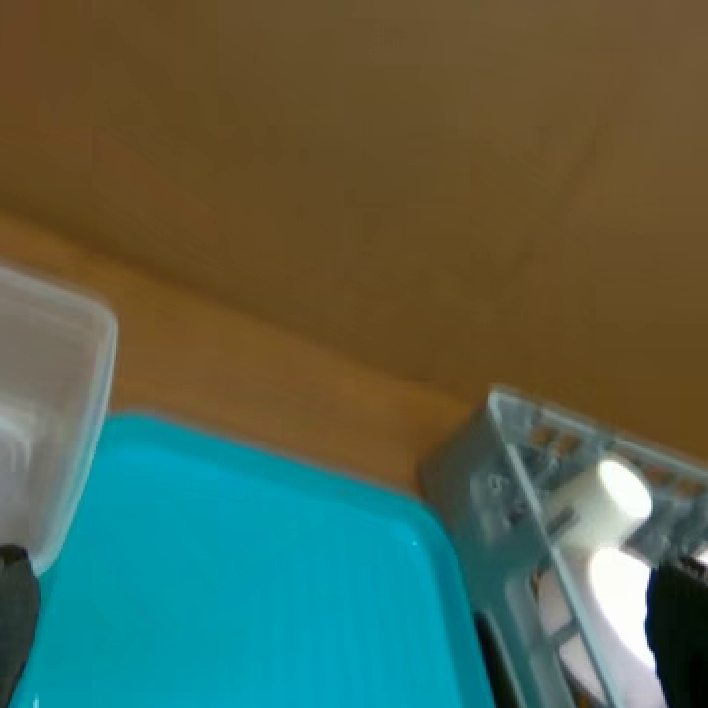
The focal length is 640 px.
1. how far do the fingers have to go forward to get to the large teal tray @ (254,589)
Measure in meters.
~0.232m.
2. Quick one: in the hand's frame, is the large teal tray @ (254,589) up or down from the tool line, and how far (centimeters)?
Down: 24.3cm.
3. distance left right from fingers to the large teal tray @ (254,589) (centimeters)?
Left: 6.0cm.
